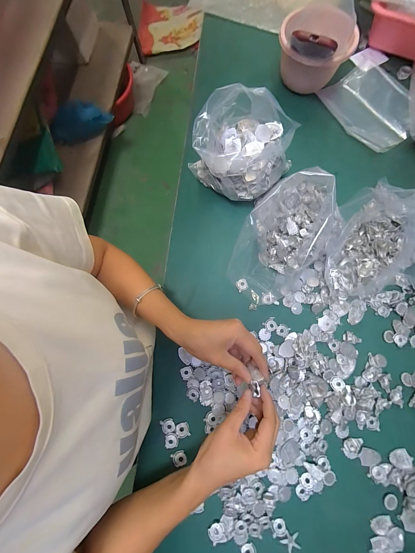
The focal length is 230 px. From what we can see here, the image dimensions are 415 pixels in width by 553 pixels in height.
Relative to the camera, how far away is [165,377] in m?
0.388

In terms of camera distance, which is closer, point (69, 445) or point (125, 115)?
point (69, 445)

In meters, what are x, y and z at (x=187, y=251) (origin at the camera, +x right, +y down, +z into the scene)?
(-0.039, -0.048, 0.447)

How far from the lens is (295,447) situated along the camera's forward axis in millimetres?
360

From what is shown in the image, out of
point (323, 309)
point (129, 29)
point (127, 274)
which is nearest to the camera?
point (127, 274)

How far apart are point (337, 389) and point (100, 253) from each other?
1.437 ft

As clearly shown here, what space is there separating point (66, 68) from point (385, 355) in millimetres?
1802

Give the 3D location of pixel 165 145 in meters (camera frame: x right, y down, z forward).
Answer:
(-0.241, -0.748, 1.315)

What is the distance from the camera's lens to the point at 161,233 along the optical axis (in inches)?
46.50

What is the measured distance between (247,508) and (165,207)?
116.8 centimetres

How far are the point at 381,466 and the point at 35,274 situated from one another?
1.759 feet

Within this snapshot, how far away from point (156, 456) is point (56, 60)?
68.03 inches

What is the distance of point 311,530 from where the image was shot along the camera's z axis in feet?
1.113

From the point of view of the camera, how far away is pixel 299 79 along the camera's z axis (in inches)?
18.95

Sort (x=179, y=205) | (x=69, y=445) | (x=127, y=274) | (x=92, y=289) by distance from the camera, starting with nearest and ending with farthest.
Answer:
(x=69, y=445) → (x=92, y=289) → (x=127, y=274) → (x=179, y=205)

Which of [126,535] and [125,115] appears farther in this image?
[125,115]

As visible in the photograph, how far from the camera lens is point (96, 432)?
210 mm

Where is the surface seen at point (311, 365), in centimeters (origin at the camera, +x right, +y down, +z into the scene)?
(17.4, 14.9, 38.5)

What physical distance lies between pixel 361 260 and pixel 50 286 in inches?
18.30

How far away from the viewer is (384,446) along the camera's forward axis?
0.363 m

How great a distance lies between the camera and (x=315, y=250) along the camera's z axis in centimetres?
39.6

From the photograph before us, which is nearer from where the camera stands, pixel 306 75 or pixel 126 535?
pixel 126 535

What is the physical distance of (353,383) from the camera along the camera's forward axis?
383 mm
